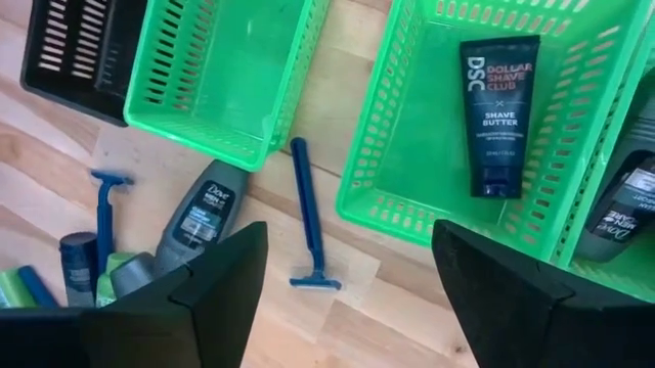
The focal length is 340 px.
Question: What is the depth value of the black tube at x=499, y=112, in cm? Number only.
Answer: 19.8

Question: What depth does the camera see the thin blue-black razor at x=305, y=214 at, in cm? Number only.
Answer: 25.3

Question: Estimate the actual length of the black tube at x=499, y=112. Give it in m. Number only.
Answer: 0.101

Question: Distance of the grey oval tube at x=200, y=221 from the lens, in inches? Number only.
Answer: 9.8

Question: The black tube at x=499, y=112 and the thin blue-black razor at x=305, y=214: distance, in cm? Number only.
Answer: 14.7

